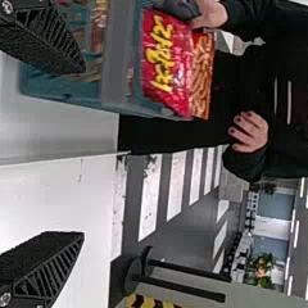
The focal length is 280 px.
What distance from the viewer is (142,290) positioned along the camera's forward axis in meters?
2.701

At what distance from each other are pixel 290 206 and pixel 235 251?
5.577 meters

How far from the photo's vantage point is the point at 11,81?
468 millimetres

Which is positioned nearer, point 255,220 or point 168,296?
point 168,296

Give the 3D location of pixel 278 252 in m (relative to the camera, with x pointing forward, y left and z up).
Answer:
(13.647, -6.457, -5.085)

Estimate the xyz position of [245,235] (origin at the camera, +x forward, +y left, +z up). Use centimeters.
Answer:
(1279.6, -437.4, -388.5)

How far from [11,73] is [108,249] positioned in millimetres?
486

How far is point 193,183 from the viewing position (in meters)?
4.317

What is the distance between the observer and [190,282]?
3.075 metres

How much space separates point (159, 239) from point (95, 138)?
2.795m

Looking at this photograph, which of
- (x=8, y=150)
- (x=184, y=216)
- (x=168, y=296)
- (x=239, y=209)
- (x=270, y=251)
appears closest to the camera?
(x=8, y=150)

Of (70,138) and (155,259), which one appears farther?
(155,259)

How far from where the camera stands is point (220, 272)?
8.422m

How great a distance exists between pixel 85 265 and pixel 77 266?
0.028 m

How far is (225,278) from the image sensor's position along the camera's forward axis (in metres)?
2.705

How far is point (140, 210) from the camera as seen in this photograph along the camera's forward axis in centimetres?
269.4

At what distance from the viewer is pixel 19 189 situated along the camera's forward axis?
18.98 inches
